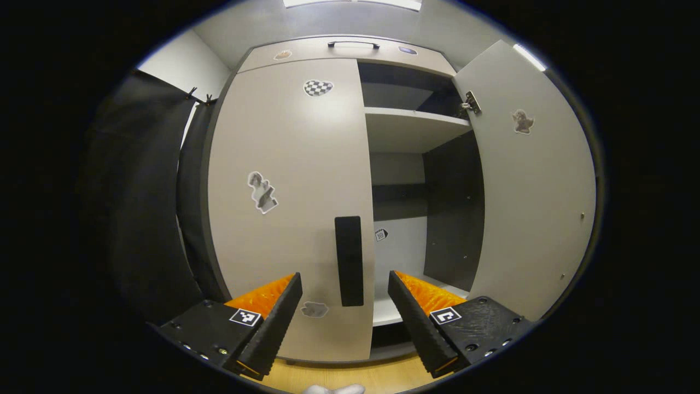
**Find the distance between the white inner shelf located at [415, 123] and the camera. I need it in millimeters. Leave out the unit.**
282

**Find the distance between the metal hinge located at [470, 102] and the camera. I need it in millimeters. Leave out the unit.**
235

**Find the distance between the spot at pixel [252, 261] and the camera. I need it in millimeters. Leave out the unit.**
203

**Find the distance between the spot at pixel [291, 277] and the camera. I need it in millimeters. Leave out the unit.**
134

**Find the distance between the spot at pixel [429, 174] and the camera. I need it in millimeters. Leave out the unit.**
479

